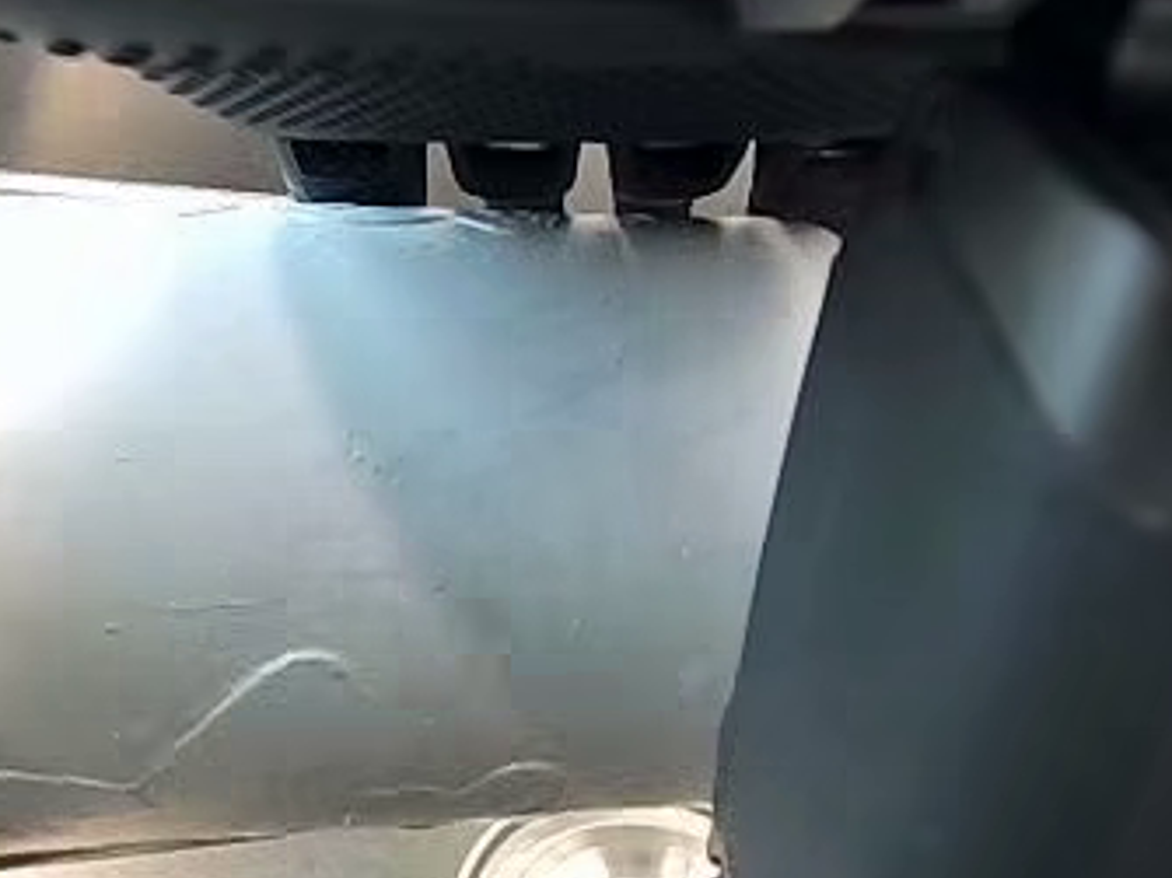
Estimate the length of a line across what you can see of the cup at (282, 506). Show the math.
Actual span ≈ 5.4 cm
Endpoints: (277, 834), (287, 204)
Span in pixels = √((287 − 277)² + (834 − 204)²) = 630 px
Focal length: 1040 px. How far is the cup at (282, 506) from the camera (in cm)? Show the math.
Distance = focal length × actual span ÷ span in pixels = 1040 × 5.4 ÷ 630 = 8.9 cm
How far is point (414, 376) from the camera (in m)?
0.086
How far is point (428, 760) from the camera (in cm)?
8.5
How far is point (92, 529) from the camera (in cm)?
8.0
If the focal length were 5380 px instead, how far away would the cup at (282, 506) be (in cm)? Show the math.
Distance = focal length × actual span ÷ span in pixels = 5380 × 5.4 ÷ 630 = 46.1 cm
